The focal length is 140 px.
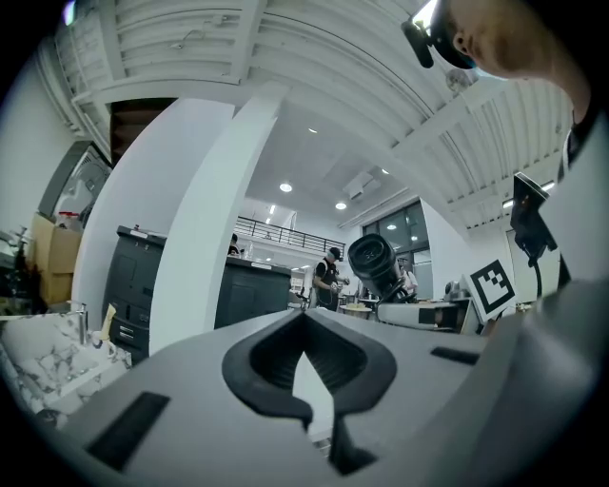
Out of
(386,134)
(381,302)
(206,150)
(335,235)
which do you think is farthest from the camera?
(335,235)

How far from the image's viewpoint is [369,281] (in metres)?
0.205

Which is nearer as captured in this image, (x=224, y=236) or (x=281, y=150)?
(x=224, y=236)

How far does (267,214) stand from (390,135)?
5.710m

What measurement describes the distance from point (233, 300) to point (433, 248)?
19.161 feet

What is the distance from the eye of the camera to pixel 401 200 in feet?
16.046

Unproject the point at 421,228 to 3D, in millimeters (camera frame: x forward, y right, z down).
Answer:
(4496, 4418, -479)

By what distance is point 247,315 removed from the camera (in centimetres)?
81.4

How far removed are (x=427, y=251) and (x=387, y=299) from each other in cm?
609.8

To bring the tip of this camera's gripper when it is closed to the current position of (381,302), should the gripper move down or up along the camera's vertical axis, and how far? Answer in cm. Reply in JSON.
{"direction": "down", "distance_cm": 4.1}

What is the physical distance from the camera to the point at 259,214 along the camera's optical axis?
628.6 centimetres

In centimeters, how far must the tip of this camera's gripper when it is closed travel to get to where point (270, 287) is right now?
88.5

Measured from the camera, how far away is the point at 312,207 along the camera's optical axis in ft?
22.029

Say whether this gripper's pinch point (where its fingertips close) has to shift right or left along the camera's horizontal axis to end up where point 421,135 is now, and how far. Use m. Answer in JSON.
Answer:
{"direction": "right", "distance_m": 1.293}

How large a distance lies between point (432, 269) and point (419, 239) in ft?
4.034

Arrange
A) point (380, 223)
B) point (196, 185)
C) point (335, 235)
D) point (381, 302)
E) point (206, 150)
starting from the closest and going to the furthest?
1. point (381, 302)
2. point (196, 185)
3. point (206, 150)
4. point (380, 223)
5. point (335, 235)

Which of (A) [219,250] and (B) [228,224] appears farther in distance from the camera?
(B) [228,224]

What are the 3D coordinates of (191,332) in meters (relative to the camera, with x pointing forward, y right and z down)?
(0.381, -0.396, 0.324)

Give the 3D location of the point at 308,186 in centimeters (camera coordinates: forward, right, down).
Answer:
(567.3, 21.9, -225.1)

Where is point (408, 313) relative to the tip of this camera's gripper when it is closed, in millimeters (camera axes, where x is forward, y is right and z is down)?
(40, 129, 40)

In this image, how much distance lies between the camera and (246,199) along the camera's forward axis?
5.811 m

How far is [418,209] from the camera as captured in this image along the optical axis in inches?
182.63

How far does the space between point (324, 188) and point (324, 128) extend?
15.351ft

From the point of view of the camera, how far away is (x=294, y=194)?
6.092 m

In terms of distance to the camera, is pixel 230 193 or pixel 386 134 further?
pixel 386 134

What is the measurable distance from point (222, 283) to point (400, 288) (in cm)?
91.0

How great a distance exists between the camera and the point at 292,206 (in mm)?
6613
